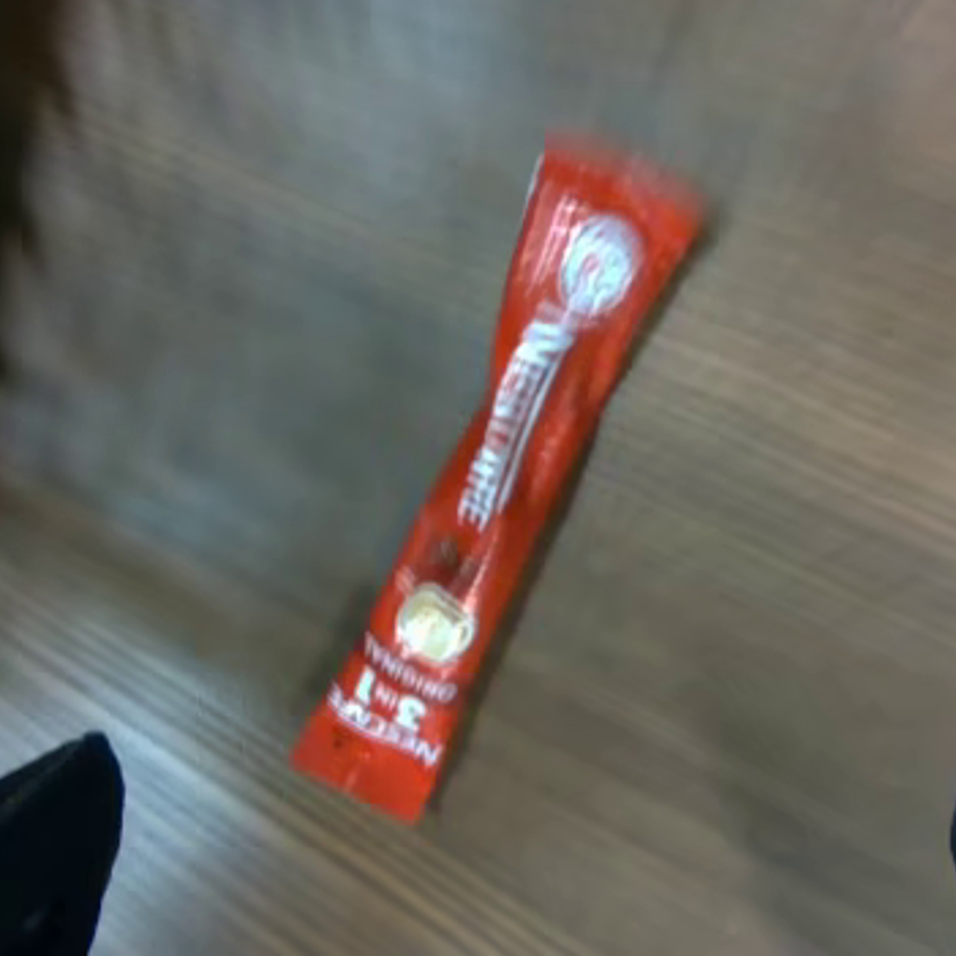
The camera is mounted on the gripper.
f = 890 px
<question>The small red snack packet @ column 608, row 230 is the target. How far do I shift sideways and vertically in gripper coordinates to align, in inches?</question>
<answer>0.5 in to the right and 1.6 in up.</answer>
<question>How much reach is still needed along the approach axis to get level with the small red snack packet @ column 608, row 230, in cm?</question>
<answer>10.3 cm.</answer>
